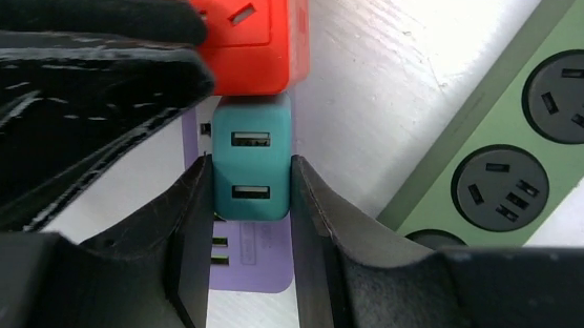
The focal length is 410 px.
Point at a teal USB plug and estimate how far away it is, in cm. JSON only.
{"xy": [251, 128], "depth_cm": 13.3}
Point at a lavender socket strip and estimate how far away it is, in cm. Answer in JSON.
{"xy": [258, 249], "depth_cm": 18.3}
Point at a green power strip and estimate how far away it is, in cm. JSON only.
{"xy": [480, 189], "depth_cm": 16.9}
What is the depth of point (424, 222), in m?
0.178
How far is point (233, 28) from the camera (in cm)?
11.7
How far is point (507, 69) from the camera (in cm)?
17.3
